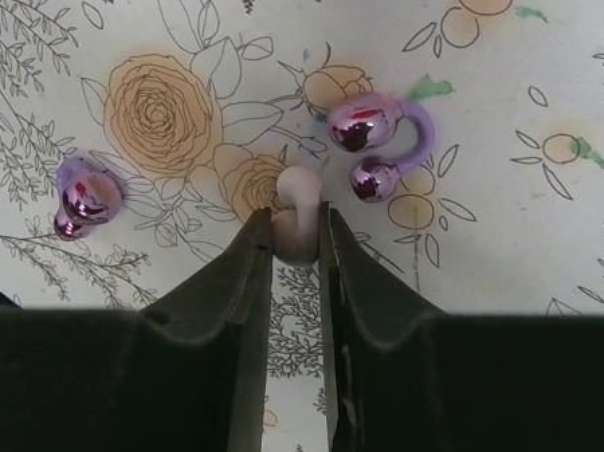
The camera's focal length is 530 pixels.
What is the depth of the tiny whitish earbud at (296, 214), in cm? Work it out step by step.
Physical size ≈ 2.8 cm
Edges: (294, 265), (299, 165)
Size in pixels = sqrt((299 - 294)^2 + (265 - 165)^2) = 100 px
Depth = focal length * physical size / size in pixels = 530 * 2.8 / 100 = 14.8 cm
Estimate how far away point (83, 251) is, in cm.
19.1
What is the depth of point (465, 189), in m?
0.141
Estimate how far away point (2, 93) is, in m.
0.177
